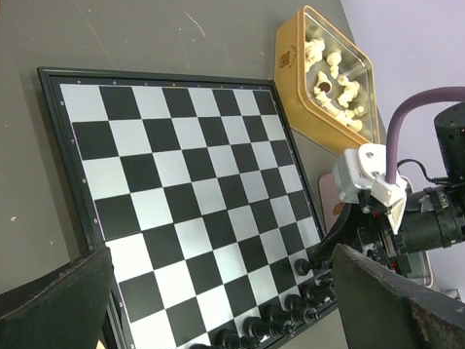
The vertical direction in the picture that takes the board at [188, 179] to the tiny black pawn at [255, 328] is down.
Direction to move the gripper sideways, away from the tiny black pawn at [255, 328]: left.
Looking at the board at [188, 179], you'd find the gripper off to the right in this shot.
